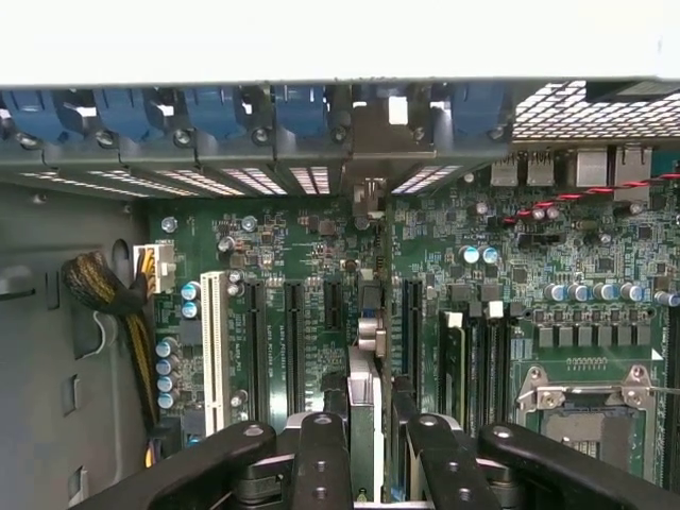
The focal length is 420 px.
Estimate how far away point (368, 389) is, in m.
0.136
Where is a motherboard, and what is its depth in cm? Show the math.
Location: (529, 298)
Edges: (156, 298), (670, 331)
Apparent span = sqrt((670 - 156)^2 + (331 - 298)^2) = 515 px
Actual span: about 27.4 cm
Distance = focal length * actual span / apparent span = 420 * 27.4 / 515 = 22.3 cm
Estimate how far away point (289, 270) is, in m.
0.218
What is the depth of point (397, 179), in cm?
15.1
